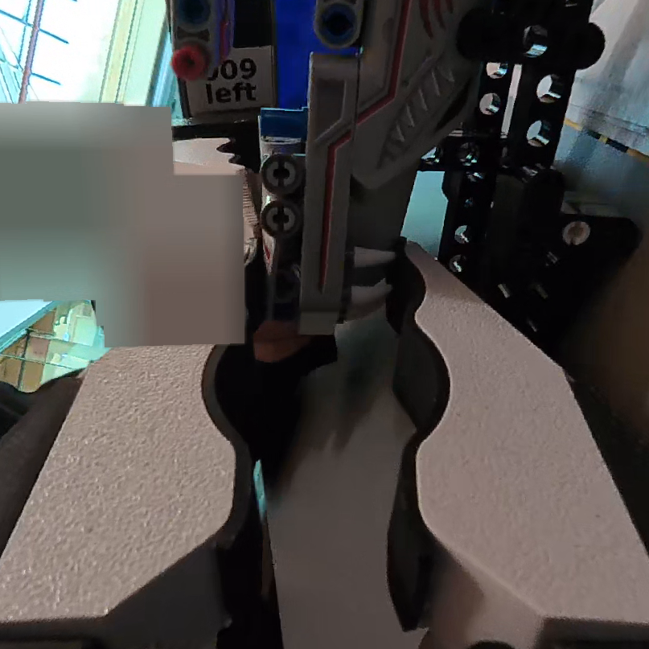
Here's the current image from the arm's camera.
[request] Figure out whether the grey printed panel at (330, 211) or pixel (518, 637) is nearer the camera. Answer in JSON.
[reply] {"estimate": "pixel (518, 637)"}
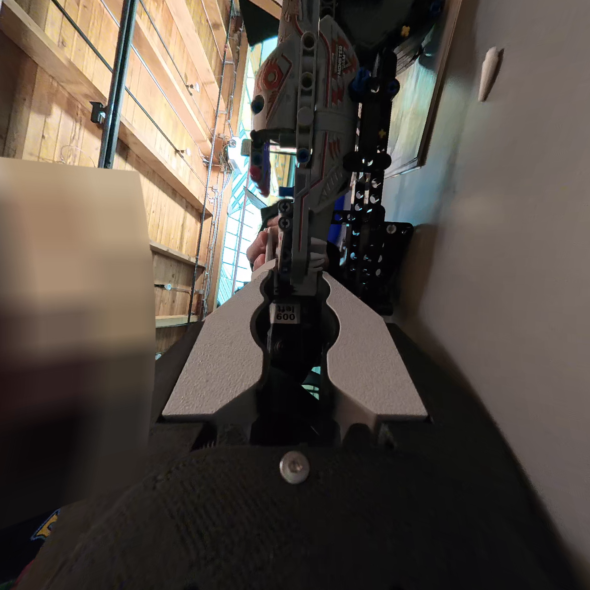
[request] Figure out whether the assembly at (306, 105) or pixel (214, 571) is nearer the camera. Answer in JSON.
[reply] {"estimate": "pixel (214, 571)"}
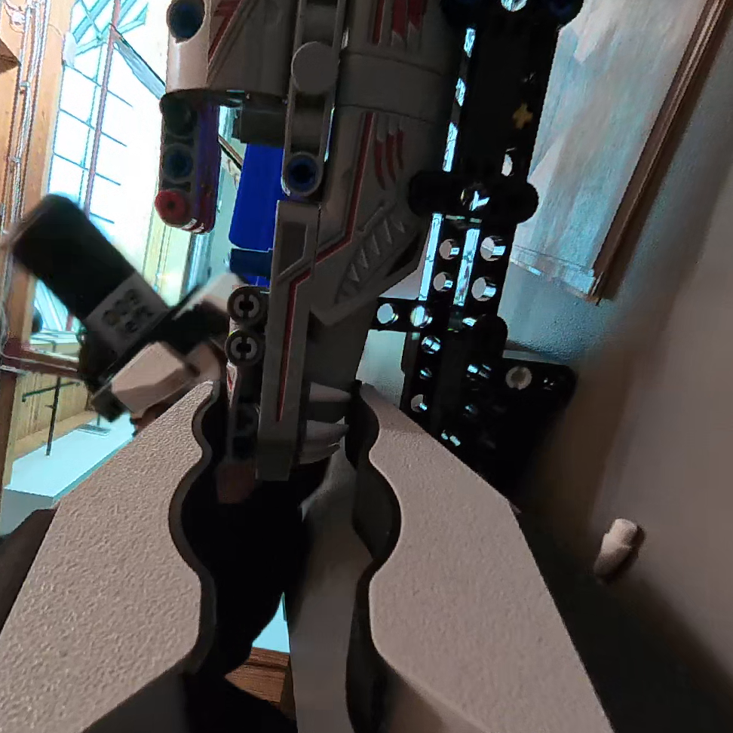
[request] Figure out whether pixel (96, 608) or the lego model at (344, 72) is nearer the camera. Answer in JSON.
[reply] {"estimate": "pixel (96, 608)"}
